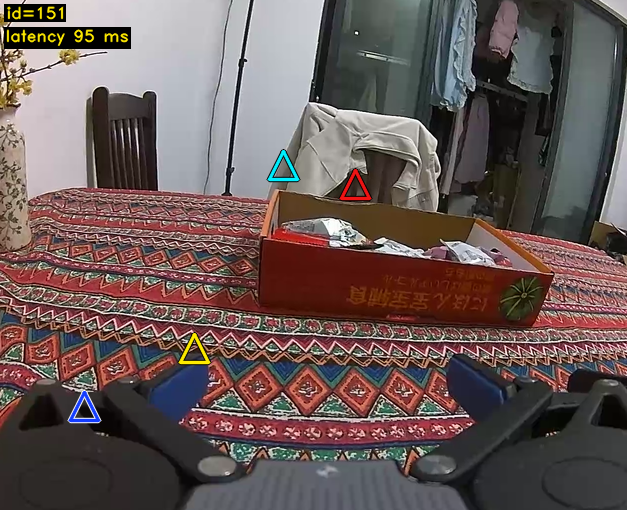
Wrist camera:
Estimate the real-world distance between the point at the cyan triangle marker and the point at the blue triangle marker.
around 1.28m
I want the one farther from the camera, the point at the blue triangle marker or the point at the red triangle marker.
the point at the red triangle marker
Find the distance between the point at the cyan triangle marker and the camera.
around 1.31m
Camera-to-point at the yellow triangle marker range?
around 0.28m
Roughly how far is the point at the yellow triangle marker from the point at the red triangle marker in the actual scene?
around 1.12m
